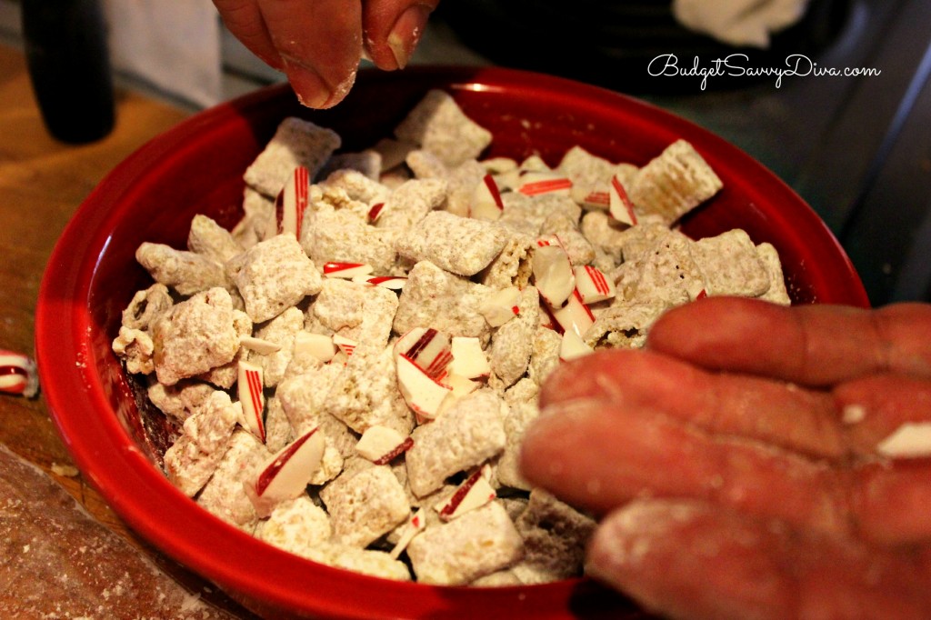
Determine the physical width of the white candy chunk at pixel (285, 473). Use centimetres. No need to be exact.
1 cm

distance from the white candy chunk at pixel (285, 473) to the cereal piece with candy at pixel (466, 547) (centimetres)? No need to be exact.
4 cm

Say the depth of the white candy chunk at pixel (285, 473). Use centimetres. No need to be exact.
24 cm

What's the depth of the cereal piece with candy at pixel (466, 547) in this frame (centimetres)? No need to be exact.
23 cm

